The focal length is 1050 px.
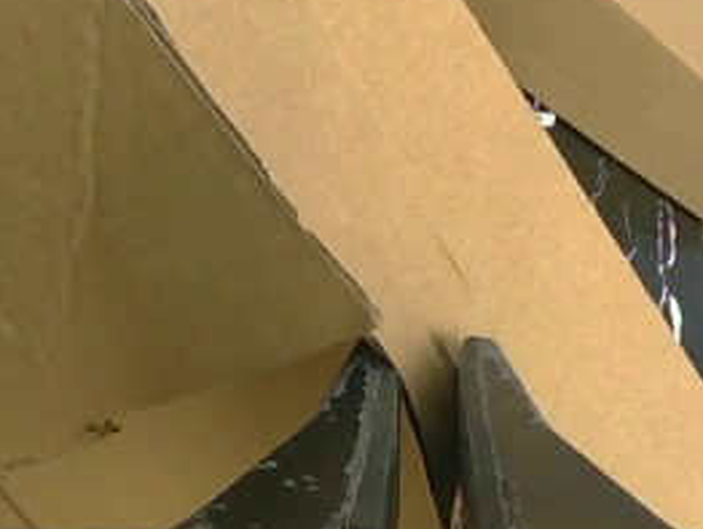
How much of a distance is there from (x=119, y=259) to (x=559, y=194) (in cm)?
6.8

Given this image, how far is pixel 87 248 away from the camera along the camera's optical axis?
134 millimetres

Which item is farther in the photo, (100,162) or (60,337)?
(60,337)

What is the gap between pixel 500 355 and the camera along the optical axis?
0.14 meters

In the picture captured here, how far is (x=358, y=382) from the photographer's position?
4.92 inches

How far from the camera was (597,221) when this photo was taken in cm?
16.7

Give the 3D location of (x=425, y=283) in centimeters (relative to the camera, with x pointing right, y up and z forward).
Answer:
(1.0, -0.2, 13.9)

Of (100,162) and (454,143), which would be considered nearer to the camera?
(100,162)

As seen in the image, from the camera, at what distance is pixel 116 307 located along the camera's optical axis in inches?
5.48

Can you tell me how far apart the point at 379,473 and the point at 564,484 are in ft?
0.06

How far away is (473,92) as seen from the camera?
0.503 feet

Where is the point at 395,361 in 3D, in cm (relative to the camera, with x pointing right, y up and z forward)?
(0.6, -1.2, 13.3)

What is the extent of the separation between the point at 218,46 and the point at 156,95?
0.036 ft

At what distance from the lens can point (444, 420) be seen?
0.450ft

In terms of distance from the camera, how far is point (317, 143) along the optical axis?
0.13 m

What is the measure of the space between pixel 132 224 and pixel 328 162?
0.03m

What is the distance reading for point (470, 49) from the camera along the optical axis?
6.10 inches

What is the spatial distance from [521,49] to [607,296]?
0.30m

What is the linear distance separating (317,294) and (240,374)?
2.0 centimetres

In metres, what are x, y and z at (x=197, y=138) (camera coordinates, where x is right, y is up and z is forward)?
(-0.017, 0.014, 0.118)
